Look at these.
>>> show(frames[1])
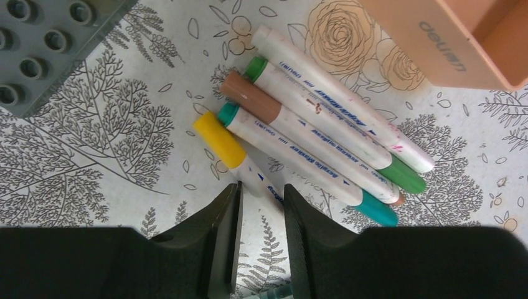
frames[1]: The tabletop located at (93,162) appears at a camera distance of 13.8 centimetres.
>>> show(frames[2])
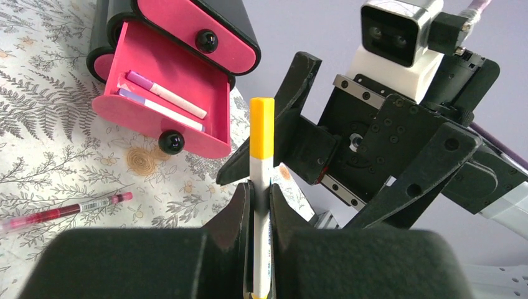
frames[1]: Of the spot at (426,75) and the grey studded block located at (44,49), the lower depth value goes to the grey studded block located at (44,49).
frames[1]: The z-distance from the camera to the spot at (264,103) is 13.1 centimetres.
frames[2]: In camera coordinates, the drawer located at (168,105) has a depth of 36.5 centimetres.
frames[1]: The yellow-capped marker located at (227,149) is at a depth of 13.5 centimetres.
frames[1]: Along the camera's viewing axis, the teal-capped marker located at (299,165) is 14.2 centimetres out.
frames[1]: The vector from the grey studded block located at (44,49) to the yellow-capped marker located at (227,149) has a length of 8.9 centimetres.
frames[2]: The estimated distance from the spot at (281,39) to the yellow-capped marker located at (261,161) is 63.9 centimetres.
